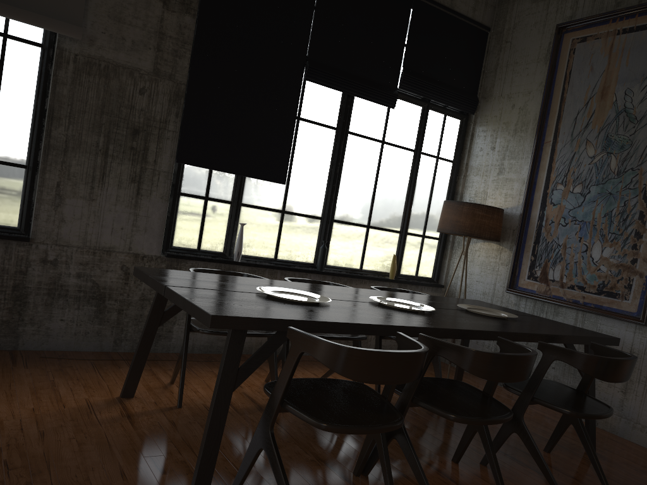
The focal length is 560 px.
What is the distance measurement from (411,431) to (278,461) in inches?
77.5

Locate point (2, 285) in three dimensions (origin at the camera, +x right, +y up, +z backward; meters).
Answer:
(-2.74, -0.22, -4.78)

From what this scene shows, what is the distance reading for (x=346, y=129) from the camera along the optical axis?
643 cm

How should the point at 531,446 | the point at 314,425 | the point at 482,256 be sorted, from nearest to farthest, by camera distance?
the point at 314,425 < the point at 531,446 < the point at 482,256

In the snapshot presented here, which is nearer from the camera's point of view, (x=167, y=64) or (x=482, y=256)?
(x=167, y=64)

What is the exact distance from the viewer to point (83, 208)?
16.5ft

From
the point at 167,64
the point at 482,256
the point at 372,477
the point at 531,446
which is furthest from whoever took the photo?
the point at 482,256

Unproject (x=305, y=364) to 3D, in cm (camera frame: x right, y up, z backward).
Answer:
(-20, -113, -608)

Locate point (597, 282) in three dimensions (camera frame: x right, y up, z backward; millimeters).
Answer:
(2775, -223, -5674)

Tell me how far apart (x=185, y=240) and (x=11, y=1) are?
248cm

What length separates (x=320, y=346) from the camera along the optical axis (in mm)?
2714

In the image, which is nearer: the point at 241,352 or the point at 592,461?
the point at 241,352

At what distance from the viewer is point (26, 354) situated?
4842 mm

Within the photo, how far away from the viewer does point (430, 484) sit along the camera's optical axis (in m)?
3.61

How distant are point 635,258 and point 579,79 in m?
2.09

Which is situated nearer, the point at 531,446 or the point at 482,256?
the point at 531,446

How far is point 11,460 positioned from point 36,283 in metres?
2.25

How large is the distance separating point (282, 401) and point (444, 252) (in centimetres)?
507

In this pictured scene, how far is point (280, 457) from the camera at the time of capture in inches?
114

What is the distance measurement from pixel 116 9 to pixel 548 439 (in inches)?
211

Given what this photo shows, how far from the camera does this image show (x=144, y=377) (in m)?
4.75

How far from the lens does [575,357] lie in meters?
3.72

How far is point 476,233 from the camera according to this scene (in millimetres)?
6363
